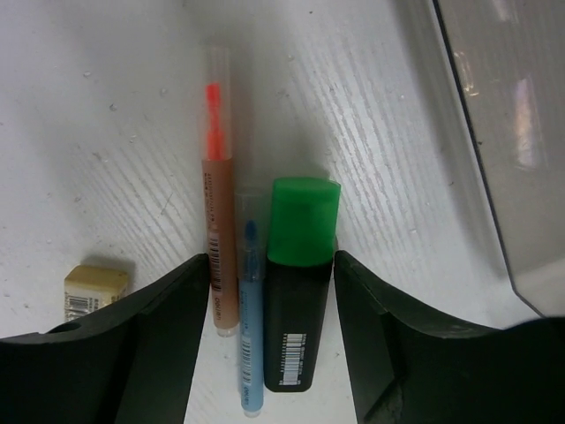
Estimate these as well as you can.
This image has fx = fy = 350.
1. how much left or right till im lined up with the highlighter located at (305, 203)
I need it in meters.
Right by 0.013 meters
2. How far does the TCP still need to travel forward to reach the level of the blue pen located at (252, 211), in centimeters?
~1.1 centimeters
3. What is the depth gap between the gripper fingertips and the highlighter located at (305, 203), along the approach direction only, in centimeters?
~0.6 centimeters
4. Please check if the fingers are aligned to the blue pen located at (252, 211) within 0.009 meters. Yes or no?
No
